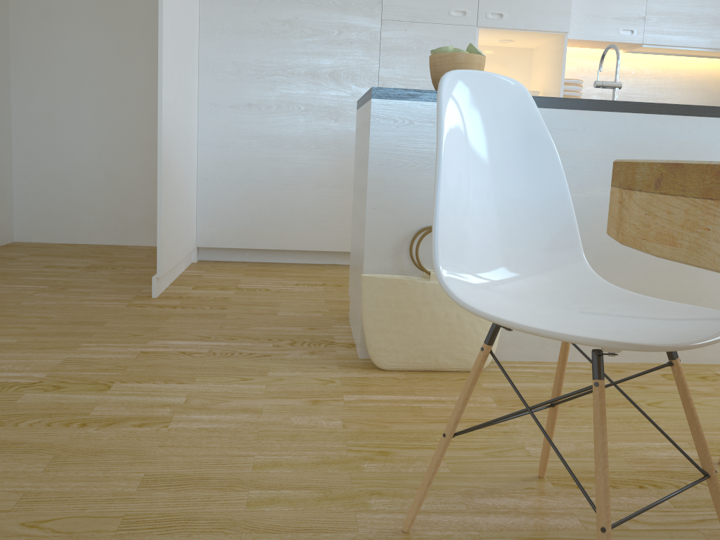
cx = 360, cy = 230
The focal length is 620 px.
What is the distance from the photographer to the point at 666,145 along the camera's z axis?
7.28ft

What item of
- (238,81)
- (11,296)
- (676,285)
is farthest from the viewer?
(238,81)

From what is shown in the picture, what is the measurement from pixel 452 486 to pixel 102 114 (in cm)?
382

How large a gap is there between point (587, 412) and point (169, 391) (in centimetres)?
123

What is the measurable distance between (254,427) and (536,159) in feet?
3.22

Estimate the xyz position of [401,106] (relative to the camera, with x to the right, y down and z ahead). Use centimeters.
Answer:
(14, -42, 212)

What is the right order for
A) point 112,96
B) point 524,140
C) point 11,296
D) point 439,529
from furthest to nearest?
point 112,96 > point 11,296 > point 524,140 > point 439,529

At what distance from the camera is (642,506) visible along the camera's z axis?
4.38 feet

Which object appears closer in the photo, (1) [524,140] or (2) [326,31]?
(1) [524,140]

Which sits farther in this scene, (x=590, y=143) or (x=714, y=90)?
(x=714, y=90)

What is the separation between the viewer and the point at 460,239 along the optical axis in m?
1.16

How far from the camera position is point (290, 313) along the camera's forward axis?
2796 mm

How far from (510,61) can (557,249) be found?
11.5 ft

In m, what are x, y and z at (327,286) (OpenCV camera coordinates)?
(-0.18, 0.30, 3.39)

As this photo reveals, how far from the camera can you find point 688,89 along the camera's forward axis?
466 centimetres

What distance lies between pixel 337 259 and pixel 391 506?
2.83 metres

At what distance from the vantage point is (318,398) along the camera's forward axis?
1.84m

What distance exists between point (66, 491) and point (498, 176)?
1.10 m

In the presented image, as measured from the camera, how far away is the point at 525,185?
1.30m

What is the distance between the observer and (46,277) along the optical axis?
3297 millimetres

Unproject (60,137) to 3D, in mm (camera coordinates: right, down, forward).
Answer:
(-2084, -648, 4325)

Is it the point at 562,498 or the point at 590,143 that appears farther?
the point at 590,143

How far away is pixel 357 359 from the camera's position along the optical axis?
2.21m
